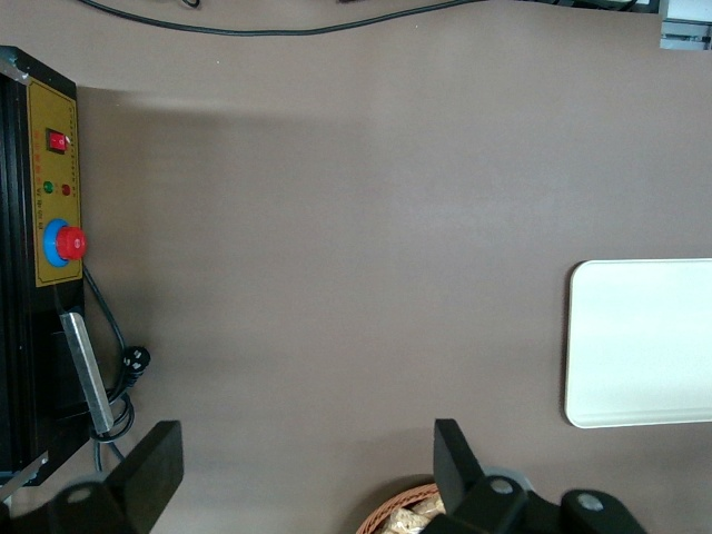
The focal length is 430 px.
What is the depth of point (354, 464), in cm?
62.4
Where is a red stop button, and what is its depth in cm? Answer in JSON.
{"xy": [69, 243], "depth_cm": 47.3}
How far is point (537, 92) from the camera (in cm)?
59.8
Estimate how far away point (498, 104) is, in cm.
59.3
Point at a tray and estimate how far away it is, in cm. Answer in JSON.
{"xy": [639, 343], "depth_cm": 65.1}
